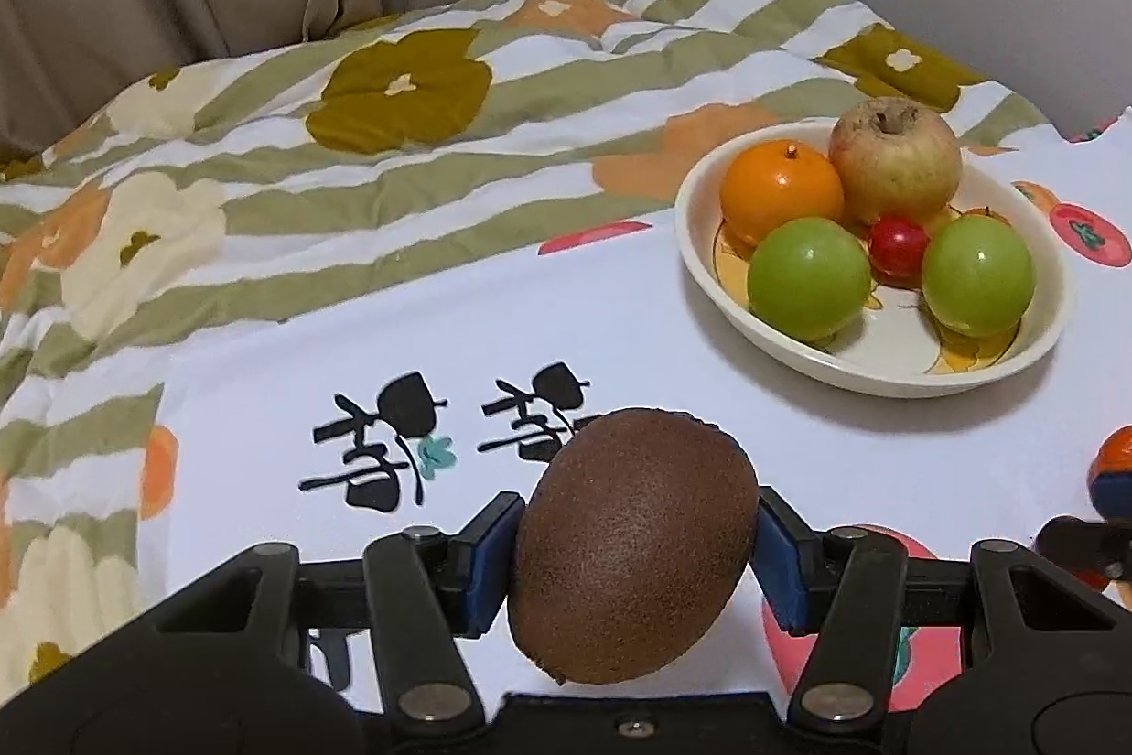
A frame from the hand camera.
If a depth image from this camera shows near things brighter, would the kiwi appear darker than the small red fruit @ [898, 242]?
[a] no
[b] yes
[a]
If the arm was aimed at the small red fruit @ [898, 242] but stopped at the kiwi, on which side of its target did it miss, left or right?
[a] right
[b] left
[b]
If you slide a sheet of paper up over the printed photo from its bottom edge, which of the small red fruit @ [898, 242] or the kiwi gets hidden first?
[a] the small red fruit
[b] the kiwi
[b]
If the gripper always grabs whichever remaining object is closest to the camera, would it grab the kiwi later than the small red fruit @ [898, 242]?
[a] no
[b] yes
[a]
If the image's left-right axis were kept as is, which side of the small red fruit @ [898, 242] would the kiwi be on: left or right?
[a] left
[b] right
[a]
